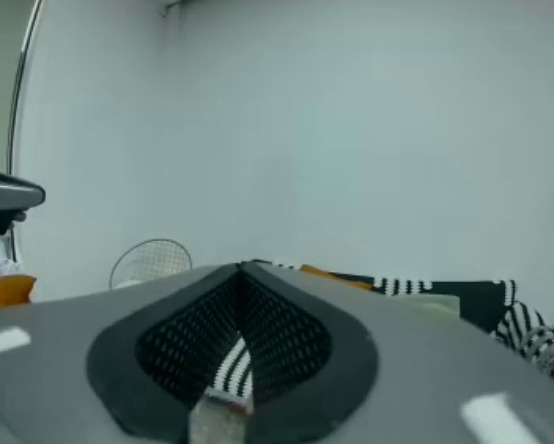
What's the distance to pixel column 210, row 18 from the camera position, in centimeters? 162.0 cm
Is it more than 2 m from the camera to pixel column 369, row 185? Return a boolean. false
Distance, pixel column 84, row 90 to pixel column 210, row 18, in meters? 1.358 m
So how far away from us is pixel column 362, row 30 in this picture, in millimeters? 1291 mm
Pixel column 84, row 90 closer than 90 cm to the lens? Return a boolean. false
